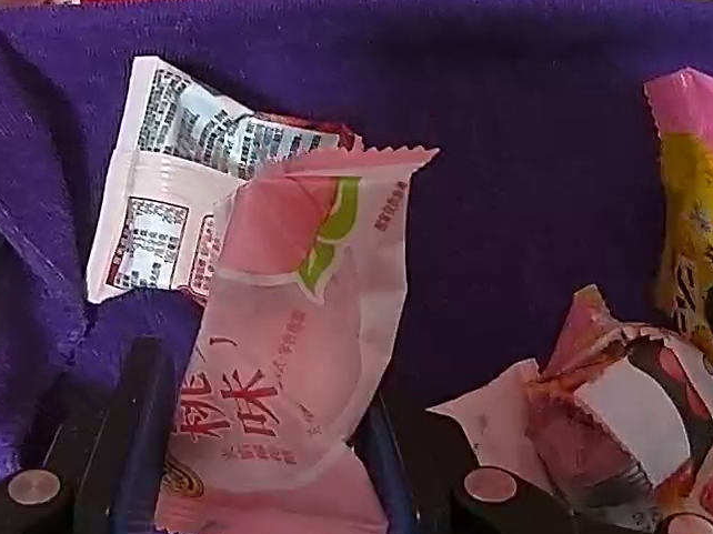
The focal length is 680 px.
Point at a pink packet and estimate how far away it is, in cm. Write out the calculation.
Location: (298, 332)
Endpoints: (201, 324), (387, 361)
Apparent span = √((387 − 201)² + (361 − 324)²) = 190 px
Actual span ≈ 2.8 cm
Distance from the camera = focal length × actual span / apparent span = 680 × 2.8 / 190 = 10.0 cm
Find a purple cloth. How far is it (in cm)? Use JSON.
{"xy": [538, 201], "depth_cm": 20.7}
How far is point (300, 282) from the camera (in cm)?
9.7
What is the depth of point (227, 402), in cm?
9.4
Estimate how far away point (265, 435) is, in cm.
9.2
